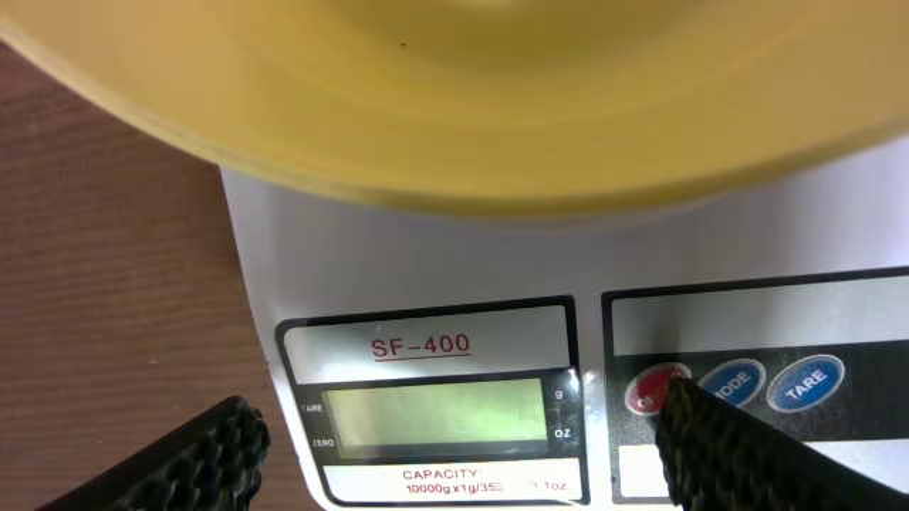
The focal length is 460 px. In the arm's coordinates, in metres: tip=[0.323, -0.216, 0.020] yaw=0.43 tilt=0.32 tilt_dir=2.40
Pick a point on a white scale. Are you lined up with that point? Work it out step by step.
White scale: at (425, 256)
Where the gripper would land: (459, 395)
Offset right in the picture ≈ -0.007 m
Offset up in the picture ≈ 0.033 m
Picture right, in the arm's axes = (cos(yaw), sin(yaw)) = (cos(0.43), sin(0.43)) = (0.909, 0.417)
Picture up, in the arm's axes = (-sin(yaw), cos(yaw)) = (-0.417, 0.909)
Move = offset right * picture right + offset up * picture up = -0.007 * (0.909, 0.417) + 0.033 * (-0.417, 0.909) = (-0.020, 0.027) m
New position = tip + move = (0.323, -0.216) + (-0.020, 0.027) = (0.303, -0.189) m
Distance to move = sqrt((-0.020)^2 + 0.027^2) = 0.034 m
Lined up (within 0.02 m)? 0.034 >= 0.02, so no
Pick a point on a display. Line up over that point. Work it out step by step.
Display: at (432, 416)
Where the gripper would land: (459, 395)
Offset right in the picture ≈ -0.006 m
Offset up in the picture ≈ -0.007 m
Picture right, in the arm's axes = (cos(yaw), sin(yaw)) = (cos(0.43), sin(0.43)) = (0.909, 0.417)
Picture up, in the arm's axes = (-sin(yaw), cos(yaw)) = (-0.417, 0.909)
Move = offset right * picture right + offset up * picture up = -0.006 * (0.909, 0.417) + (-0.007) * (-0.417, 0.909) = (-0.003, -0.009) m
New position = tip + move = (0.323, -0.216) + (-0.003, -0.009) = (0.320, -0.225) m
Distance to move = sqrt((-0.003)^2 + (-0.009)^2) = 0.009 m
Already lined up (within 0.02 m)? 0.009 < 0.02, so yes
